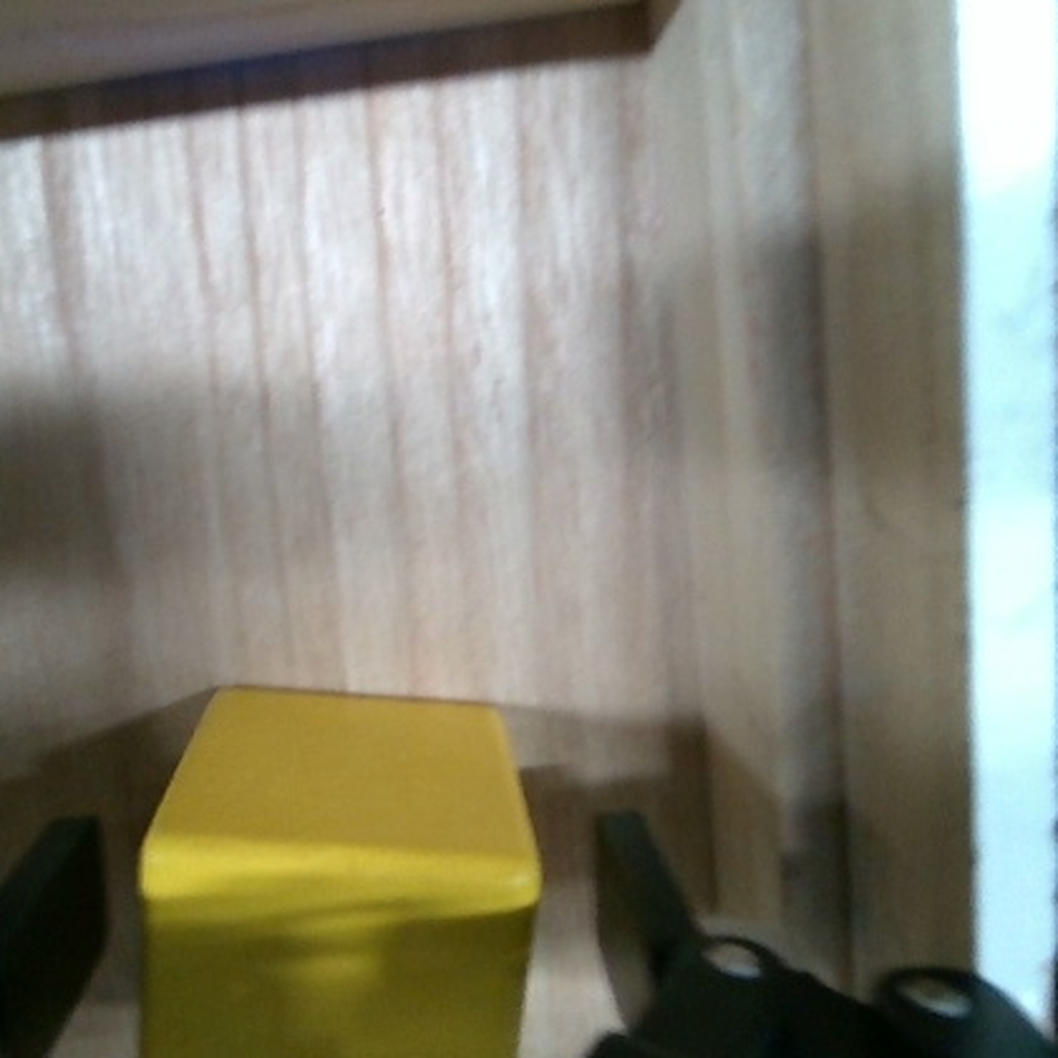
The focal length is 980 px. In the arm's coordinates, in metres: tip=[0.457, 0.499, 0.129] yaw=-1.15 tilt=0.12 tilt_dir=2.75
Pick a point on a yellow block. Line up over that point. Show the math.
Yellow block: at (336, 900)
Where the gripper would land: (347, 842)
Error right in the picture ≈ 0.006 m
Error up in the picture ≈ 0.018 m, after correcting for the viewing angle (in raw pixels, the point is below the landing spot)
Picture right, in the arm's axes = (cos(yaw), sin(yaw)) = (cos(-1.15), sin(-1.15)) = (0.408, -0.913)
Picture up, in the arm's axes = (-sin(yaw), cos(yaw)) = (0.913, 0.408)
Move = error right × picture right + error up × picture up = 0.006 × (0.408, -0.913) + 0.018 × (0.913, 0.408) = (0.019, 0.002) m
New position = tip + move = (0.457, 0.499) + (0.019, 0.002) = (0.476, 0.501) m
Distance to move = √(0.019² + 0.002²) = 0.019 m
Lined up before moving (within 0.02 m)? 0.019 < 0.02, so yes
